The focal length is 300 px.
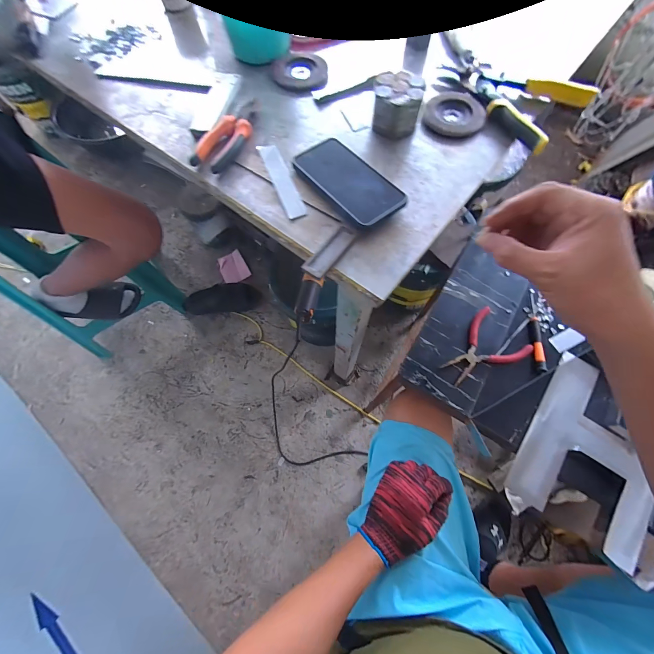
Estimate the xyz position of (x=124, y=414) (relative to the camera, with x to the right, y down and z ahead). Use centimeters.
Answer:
(-70.8, 30.6, 104.3)

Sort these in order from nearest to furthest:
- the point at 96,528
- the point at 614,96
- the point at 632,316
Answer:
the point at 632,316 < the point at 96,528 < the point at 614,96

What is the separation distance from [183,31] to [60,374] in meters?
1.141

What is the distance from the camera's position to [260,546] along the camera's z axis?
0.898 metres

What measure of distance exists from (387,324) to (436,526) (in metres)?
0.782

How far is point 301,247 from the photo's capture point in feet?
1.247

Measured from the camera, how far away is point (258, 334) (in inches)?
45.08

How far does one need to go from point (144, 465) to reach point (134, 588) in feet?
1.049

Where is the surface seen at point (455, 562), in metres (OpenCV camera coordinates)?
(0.198, 0.361, 0.458)

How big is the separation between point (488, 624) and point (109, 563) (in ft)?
2.908

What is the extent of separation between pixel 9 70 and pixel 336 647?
2349 millimetres

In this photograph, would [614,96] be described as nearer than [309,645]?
No

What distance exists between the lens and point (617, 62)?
1.118m

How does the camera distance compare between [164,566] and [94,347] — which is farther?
[94,347]

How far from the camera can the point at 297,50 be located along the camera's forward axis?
548 millimetres

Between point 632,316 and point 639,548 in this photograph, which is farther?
point 639,548

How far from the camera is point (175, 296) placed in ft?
3.596

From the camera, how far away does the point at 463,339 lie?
515 millimetres

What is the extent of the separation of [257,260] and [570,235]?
3.792 ft

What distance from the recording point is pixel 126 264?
694mm

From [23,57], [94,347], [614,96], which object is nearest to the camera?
[23,57]

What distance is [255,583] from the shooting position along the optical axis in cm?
86.2

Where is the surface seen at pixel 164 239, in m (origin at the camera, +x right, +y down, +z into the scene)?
(-0.725, -0.393, 1.334)
